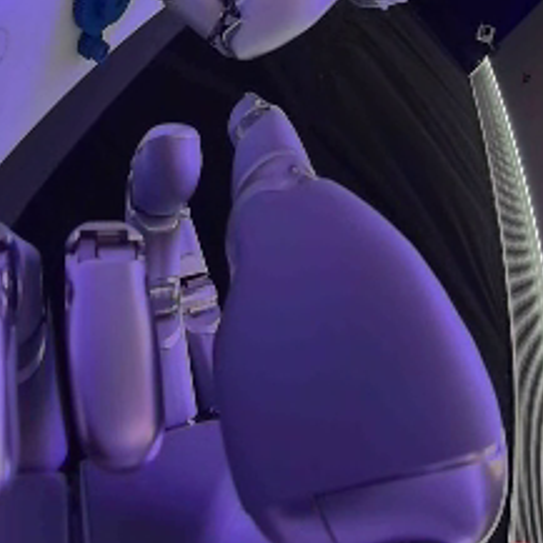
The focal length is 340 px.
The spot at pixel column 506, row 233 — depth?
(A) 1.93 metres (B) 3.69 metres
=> A
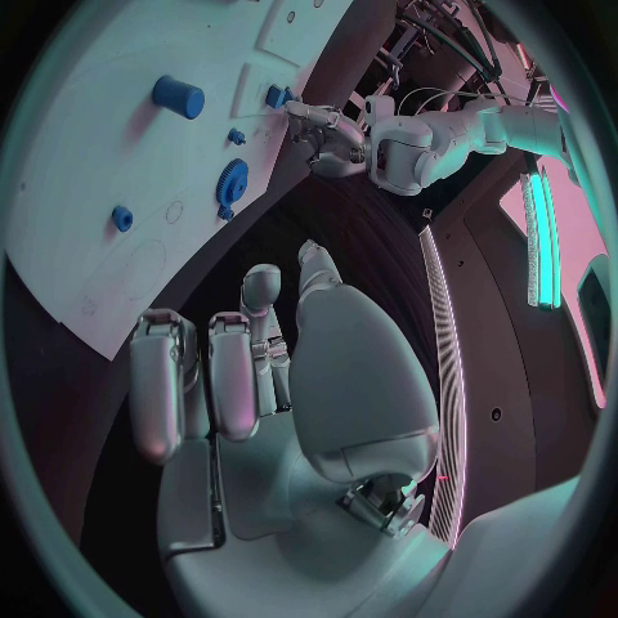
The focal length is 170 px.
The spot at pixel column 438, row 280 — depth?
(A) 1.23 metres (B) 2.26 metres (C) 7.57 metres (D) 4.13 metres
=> B
